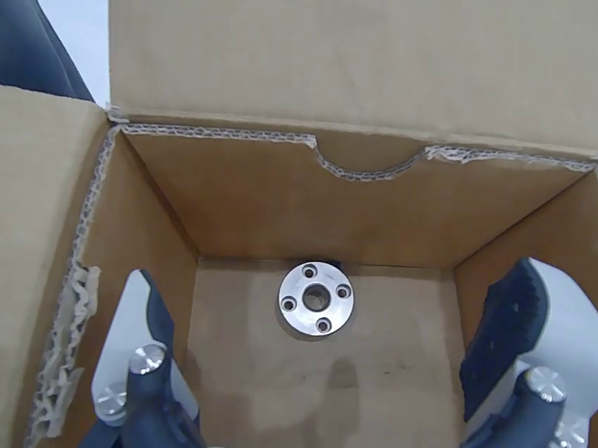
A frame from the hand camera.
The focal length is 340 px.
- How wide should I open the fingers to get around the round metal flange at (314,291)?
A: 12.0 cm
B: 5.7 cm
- B
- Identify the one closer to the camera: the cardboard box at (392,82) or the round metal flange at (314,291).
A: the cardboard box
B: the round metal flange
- A
